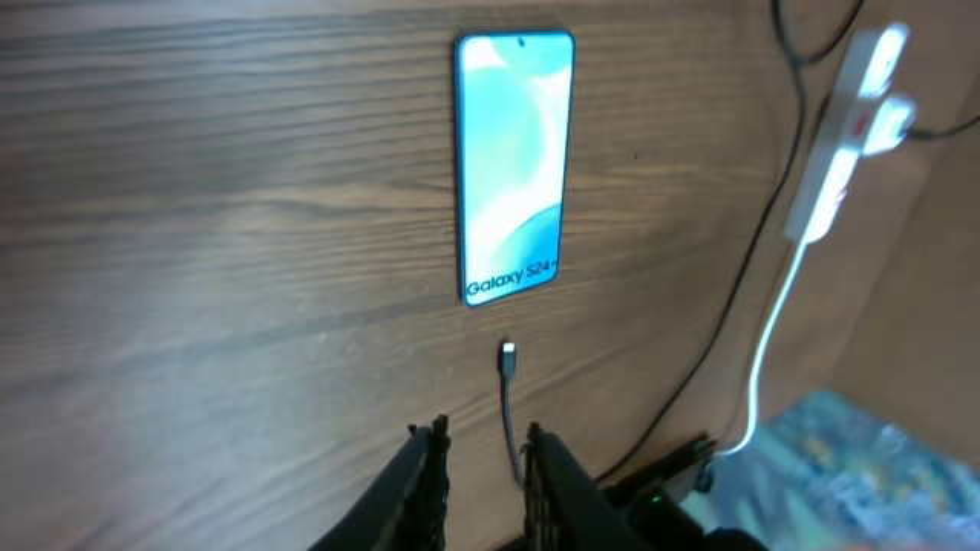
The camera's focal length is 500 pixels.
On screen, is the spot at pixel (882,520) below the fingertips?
Yes.

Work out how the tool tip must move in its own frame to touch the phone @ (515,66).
1in to the right; 2in up; 8in forward.

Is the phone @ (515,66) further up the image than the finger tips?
Yes.

